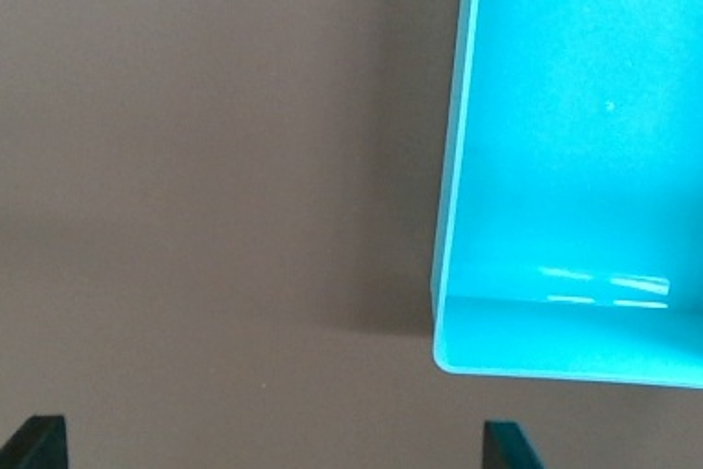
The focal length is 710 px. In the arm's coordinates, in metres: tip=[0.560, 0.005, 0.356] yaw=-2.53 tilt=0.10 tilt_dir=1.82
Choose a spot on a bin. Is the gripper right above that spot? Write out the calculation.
Bin: pixel (462, 101)
Where the gripper would land: (325, 158)
Gap right in the picture ≈ 0.082 m
Gap up in the picture ≈ 0.050 m
Picture right, in the arm's axes = (cos(yaw), sin(yaw)) = (cos(-2.53), sin(-2.53)) = (-0.819, -0.574)
Picture up, in the arm's axes = (-sin(yaw), cos(yaw)) = (0.574, -0.819)
Move = gap right × picture right + gap up × picture up = 0.082 × (-0.819, -0.574) + 0.050 × (0.574, -0.819) = (-0.038, -0.088) m
New position = tip + move = (0.560, 0.005) + (-0.038, -0.088) = (0.522, -0.083) m
Length of the move = √((-0.038)² + (-0.088)²) = 0.096 m
Lined up (within 0.02 m)? 0.096 ≥ 0.02, so no
